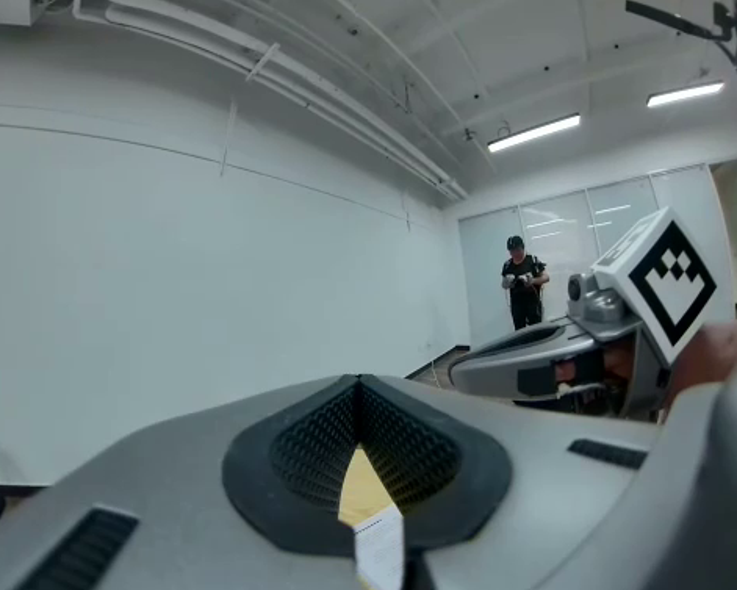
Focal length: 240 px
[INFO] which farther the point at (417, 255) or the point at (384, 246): the point at (417, 255)
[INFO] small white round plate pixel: not found
